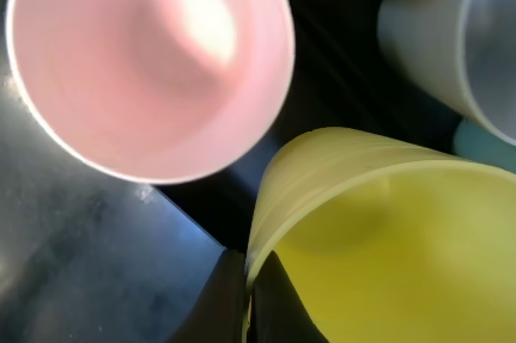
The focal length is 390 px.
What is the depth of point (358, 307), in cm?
13.8
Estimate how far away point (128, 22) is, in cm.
14.9
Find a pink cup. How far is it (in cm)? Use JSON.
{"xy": [152, 31], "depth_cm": 15.8}
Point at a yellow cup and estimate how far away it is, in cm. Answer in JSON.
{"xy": [436, 256], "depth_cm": 13.4}
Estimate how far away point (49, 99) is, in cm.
11.0
